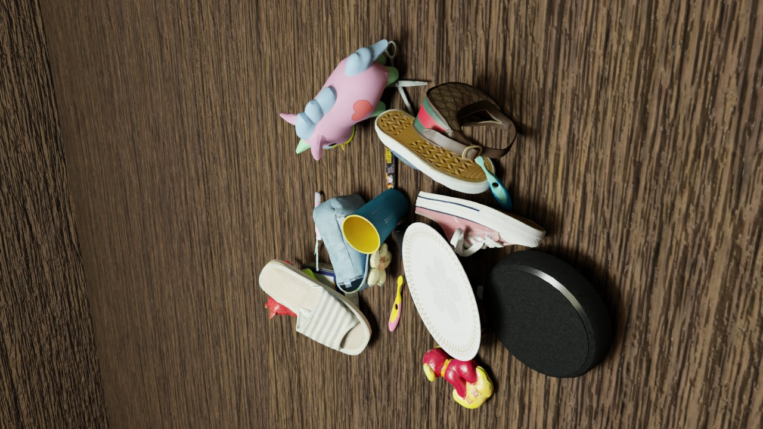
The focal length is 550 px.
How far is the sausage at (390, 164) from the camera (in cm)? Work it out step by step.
Edge pixels: (386, 145), (387, 188)
True size across the line of sight: about 7.9 cm
Size in the image = sqrt((387 - 386)^2 + (188 - 145)^2) = 43 px
Depth = focal length * true size / size in the image = 550 * 7.9 / 43 = 101.0 cm
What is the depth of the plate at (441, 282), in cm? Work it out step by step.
Edge pixels: (413, 222), (469, 360)
True size across the line of sight: about 24.9 cm
Size in the image = sqrt((469 - 413)^2 + (360 - 222)^2) = 149 px
Depth = focal length * true size / size in the image = 550 * 24.9 / 149 = 91.9 cm
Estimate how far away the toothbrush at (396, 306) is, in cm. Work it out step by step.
Edge pixels: (402, 276), (391, 331)
True size across the line of sight: about 11.3 cm
Size in the image = sqrt((402 - 391)^2 + (331 - 276)^2) = 56 px
Depth = focal length * true size / size in the image = 550 * 11.3 / 56 = 111.0 cm
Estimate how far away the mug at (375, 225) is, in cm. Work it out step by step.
Edge pixels: (397, 189), (351, 246)
True size across the line of sight: about 13.1 cm
Size in the image = sqrt((397 - 351)^2 + (246 - 189)^2) = 73 px
Depth = focal length * true size / size in the image = 550 * 13.1 / 73 = 98.7 cm
